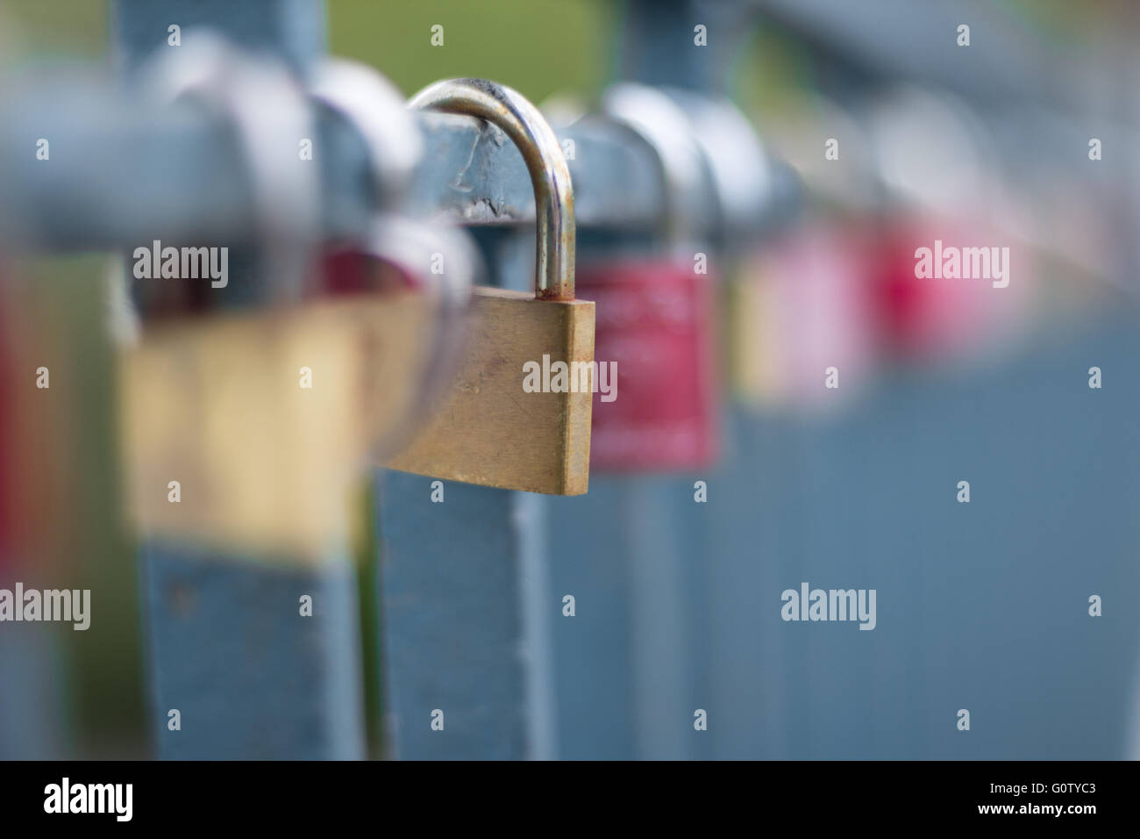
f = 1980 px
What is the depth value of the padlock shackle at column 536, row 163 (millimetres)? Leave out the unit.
293
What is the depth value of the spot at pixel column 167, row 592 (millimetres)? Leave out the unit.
295
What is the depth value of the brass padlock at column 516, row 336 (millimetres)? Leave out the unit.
300
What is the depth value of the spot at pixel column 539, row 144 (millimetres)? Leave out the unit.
291
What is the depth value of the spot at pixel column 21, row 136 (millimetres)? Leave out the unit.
238
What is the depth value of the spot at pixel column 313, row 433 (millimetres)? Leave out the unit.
277
